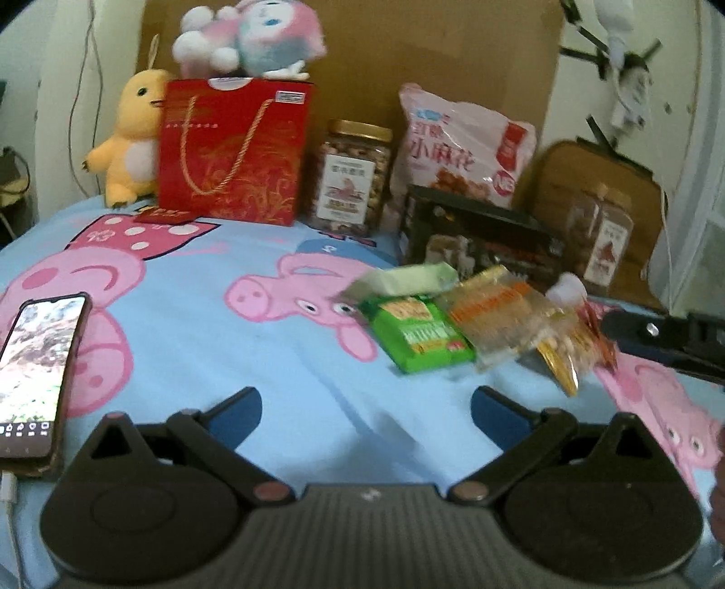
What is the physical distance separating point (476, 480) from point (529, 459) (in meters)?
0.01

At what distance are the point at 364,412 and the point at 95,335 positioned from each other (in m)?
0.19

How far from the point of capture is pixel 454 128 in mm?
424

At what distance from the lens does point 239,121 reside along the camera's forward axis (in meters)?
0.34

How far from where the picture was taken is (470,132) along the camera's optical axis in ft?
1.42

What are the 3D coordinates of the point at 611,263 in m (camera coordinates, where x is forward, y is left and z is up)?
(0.413, -0.364, 0.073)

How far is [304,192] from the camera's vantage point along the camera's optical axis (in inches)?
17.63

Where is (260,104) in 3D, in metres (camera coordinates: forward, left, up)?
(0.337, 0.133, 0.251)

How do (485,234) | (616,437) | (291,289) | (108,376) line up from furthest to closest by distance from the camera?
(485,234) > (291,289) > (108,376) > (616,437)

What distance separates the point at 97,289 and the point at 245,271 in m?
0.14

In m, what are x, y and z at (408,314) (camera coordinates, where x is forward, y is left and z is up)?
(0.246, -0.028, -0.002)

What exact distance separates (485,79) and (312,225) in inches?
14.47

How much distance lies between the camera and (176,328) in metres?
0.21

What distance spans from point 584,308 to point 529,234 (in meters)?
0.10

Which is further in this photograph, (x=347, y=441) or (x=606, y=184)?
(x=606, y=184)

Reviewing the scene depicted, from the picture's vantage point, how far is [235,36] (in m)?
0.30

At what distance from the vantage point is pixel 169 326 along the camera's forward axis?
8.08 inches

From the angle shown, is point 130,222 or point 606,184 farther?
point 606,184

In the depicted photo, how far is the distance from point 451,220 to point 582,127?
1.325ft

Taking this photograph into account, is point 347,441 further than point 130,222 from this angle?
No

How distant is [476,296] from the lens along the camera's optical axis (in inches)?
10.24

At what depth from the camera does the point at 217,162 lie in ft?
1.21

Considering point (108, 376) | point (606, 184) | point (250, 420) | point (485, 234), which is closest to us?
point (250, 420)
